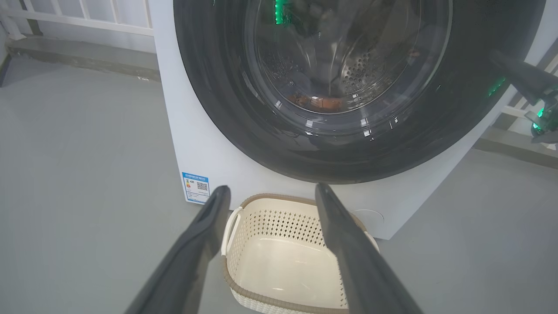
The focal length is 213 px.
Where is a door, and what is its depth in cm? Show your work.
Pixel: (218, 88)
Edges: (194, 92), (496, 92)
Size in pixels = 496 - 194 = 302 px
Physical size ~ 43.6 cm
Distance = focal length * physical size / size in pixels = 213 * 43.6 / 302 = 30.8 cm
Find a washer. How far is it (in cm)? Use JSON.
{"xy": [208, 143], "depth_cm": 43.5}
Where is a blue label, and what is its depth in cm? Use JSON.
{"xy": [196, 187], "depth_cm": 52.3}
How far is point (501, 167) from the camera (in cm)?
98.4
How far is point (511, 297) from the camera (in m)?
0.494
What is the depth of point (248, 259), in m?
0.492
